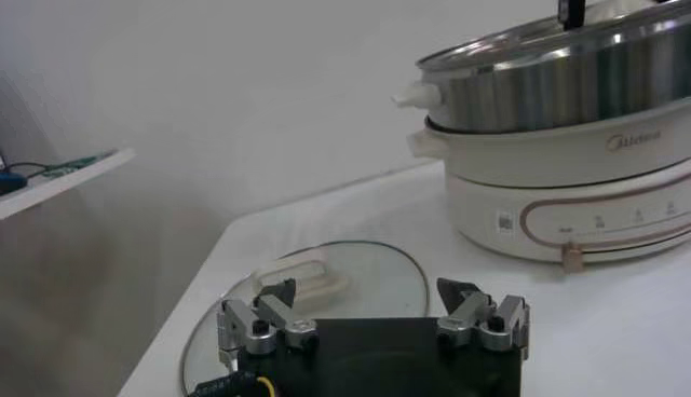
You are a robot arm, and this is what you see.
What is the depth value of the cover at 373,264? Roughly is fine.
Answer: The camera is 45 centimetres from the cover at 373,264.
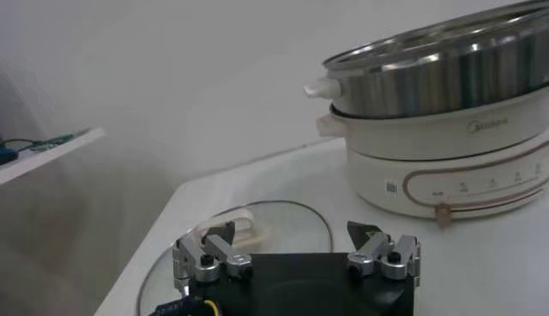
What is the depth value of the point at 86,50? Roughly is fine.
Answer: The camera is 66 centimetres from the point at 86,50.
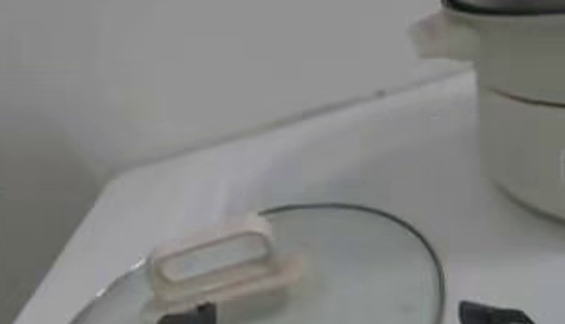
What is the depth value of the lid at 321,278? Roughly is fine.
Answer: The camera is 43 centimetres from the lid at 321,278.
